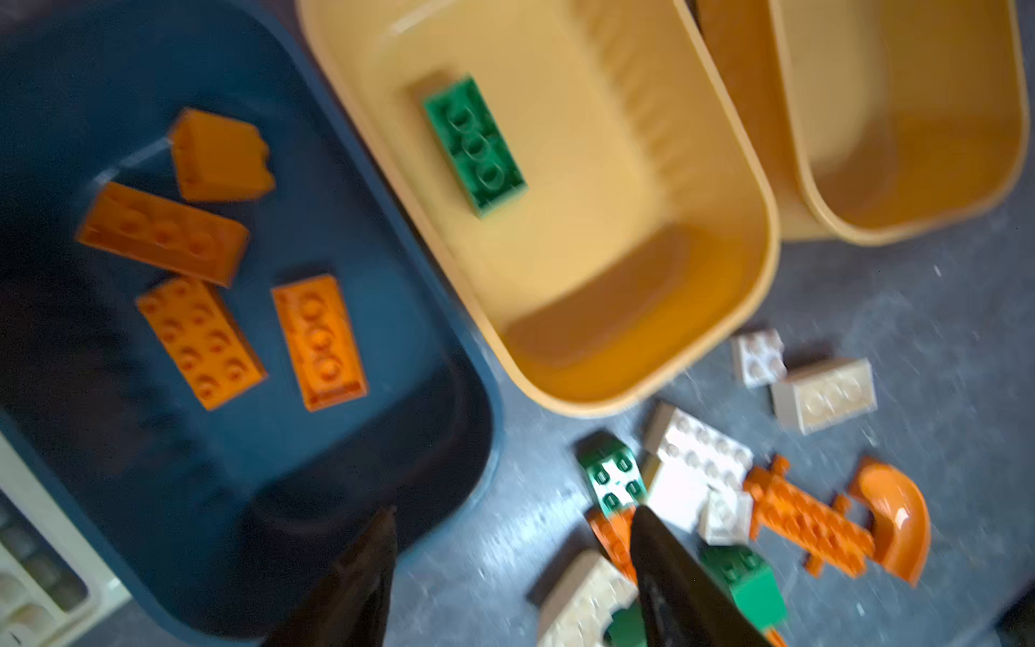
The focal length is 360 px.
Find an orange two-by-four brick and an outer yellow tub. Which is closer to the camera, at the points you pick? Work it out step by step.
Orange two-by-four brick: at (185, 311), depth ≈ 19.0 cm
Outer yellow tub: at (620, 268), depth ≈ 24.1 cm
Compare the depths: 19.0 < 24.1
Closer to the camera: orange two-by-four brick
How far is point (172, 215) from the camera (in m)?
0.185
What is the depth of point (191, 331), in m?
0.191
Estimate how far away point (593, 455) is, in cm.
23.9
